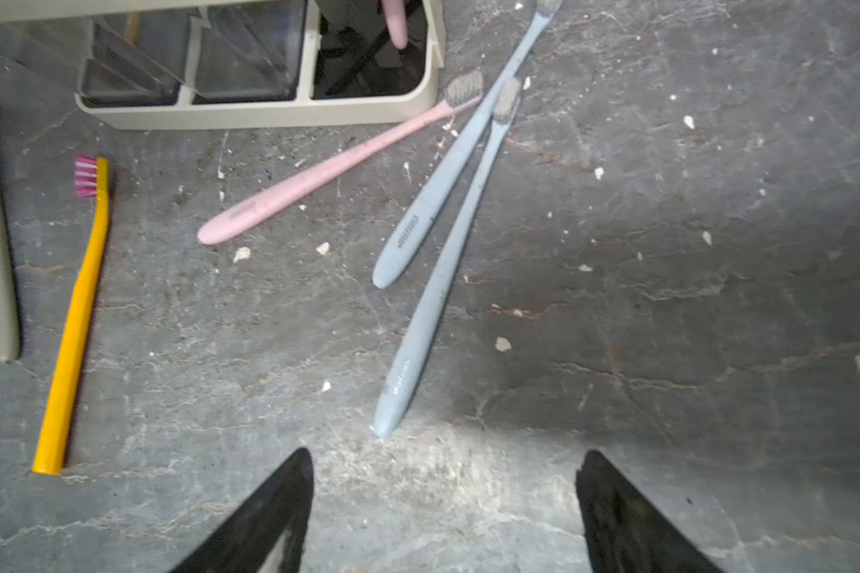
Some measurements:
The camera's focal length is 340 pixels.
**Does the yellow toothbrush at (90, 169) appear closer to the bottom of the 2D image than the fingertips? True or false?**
False.

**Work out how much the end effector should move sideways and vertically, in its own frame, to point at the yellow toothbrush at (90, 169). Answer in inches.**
Left 8.8 in / up 1.8 in.

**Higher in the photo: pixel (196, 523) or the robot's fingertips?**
The robot's fingertips.

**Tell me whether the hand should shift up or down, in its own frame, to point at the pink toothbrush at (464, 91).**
Up.

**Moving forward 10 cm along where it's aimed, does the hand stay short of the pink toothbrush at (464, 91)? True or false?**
True.

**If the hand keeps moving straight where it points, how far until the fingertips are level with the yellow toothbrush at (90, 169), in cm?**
14.9 cm.

